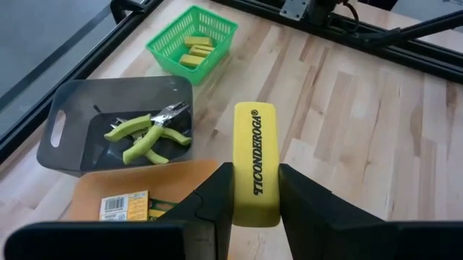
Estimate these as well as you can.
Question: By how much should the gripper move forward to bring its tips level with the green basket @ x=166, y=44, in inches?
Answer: about 15.2 in

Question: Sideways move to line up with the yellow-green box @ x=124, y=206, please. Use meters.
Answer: left: 0.160 m

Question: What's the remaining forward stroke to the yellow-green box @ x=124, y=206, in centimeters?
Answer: about 16.9 cm

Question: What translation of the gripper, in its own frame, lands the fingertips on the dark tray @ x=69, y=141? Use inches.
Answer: left: 10.1 in, down: 2.9 in and forward: 8.9 in

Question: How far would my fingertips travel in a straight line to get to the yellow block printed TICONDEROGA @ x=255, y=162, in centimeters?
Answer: about 1.2 cm

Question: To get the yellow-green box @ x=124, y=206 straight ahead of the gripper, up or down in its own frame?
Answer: down

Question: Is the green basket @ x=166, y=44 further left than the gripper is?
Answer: yes

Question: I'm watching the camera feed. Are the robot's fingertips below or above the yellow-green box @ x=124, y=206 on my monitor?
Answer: above

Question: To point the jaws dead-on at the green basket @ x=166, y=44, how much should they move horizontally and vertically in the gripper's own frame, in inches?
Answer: left: 5.5 in and up: 2.5 in

